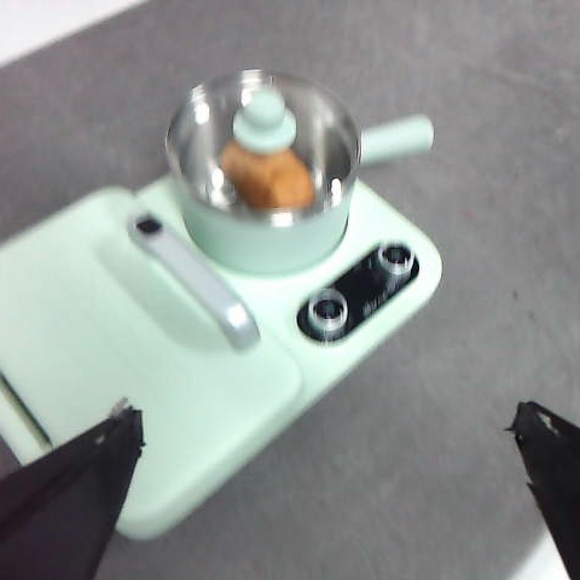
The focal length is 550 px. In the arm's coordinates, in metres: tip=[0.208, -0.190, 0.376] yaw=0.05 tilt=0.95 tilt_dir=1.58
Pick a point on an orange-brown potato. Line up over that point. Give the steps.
Orange-brown potato: pixel (266, 175)
Spot straight below the gripper: below the picture
Error right in the picture: about -0.041 m
Error up in the picture: about 0.277 m
Picture right, in the arm's axes = (cos(yaw), sin(yaw)) = (cos(0.05), sin(0.05)) = (0.999, 0.050)
Picture up, in the arm's axes = (-sin(yaw), cos(yaw)) = (-0.050, 0.999)
Move = error right * picture right + error up * picture up = -0.041 * (0.999, 0.050) + 0.277 * (-0.050, 0.999) = (-0.055, 0.275) m
New position = tip + move = (0.208, -0.190) + (-0.055, 0.275) = (0.153, 0.085) m
Distance to move = sqrt((-0.055)^2 + 0.275^2) = 0.280 m
Lined up before moving (within 0.02 m)? 0.280 >= 0.02, so no
